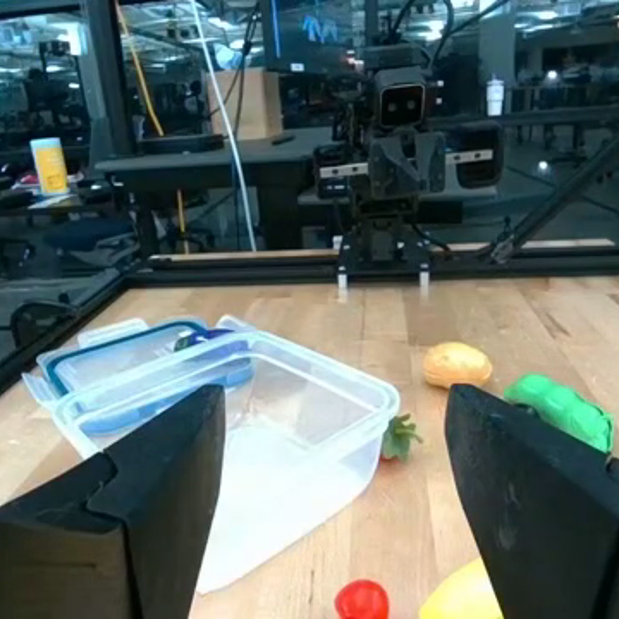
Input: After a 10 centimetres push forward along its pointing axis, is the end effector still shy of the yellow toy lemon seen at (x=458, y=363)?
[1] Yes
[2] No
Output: [1] Yes
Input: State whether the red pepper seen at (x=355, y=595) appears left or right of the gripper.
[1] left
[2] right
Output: [2] right
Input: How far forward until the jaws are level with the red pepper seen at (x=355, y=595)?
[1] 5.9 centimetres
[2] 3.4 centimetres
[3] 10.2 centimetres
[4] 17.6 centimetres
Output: [3] 10.2 centimetres
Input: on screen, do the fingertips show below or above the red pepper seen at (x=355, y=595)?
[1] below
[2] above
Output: [2] above
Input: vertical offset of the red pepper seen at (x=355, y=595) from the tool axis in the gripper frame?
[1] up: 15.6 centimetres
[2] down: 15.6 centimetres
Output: [2] down: 15.6 centimetres
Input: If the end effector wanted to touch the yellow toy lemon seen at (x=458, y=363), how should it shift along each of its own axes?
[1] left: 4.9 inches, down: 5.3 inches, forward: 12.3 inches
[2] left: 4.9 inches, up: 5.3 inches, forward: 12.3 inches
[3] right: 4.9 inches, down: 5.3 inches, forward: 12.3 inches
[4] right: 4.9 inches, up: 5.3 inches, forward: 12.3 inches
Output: [3] right: 4.9 inches, down: 5.3 inches, forward: 12.3 inches
